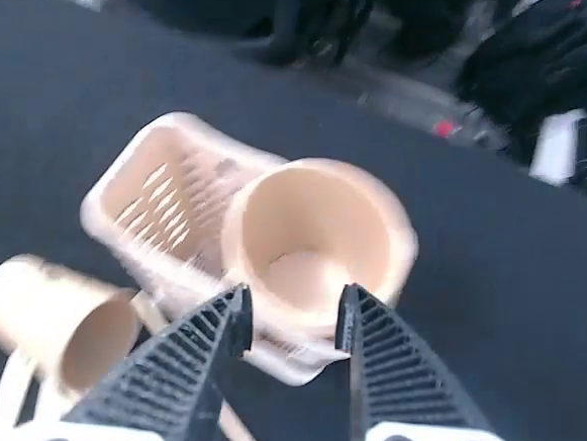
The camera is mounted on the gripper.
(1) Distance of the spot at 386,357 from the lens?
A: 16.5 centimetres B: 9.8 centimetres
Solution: B
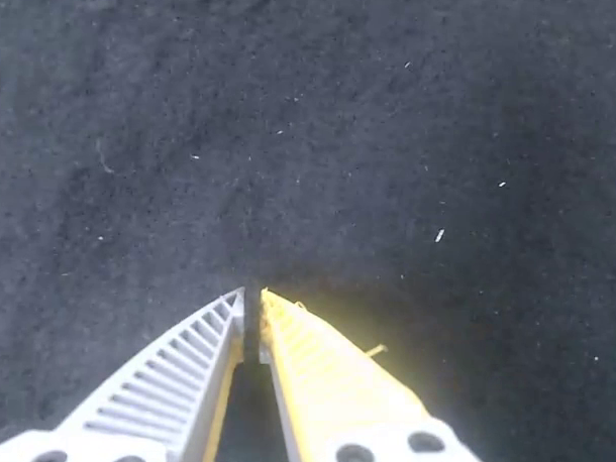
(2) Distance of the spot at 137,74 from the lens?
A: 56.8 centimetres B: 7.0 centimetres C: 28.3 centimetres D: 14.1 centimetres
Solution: D
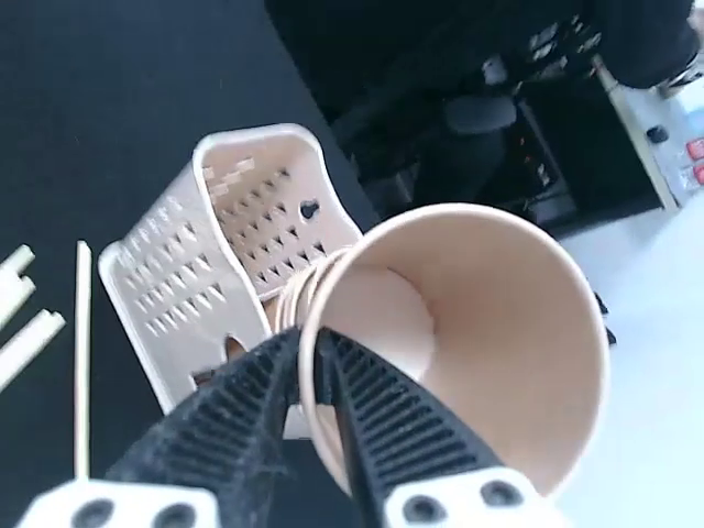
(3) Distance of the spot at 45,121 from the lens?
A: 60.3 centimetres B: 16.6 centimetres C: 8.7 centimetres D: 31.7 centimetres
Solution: D
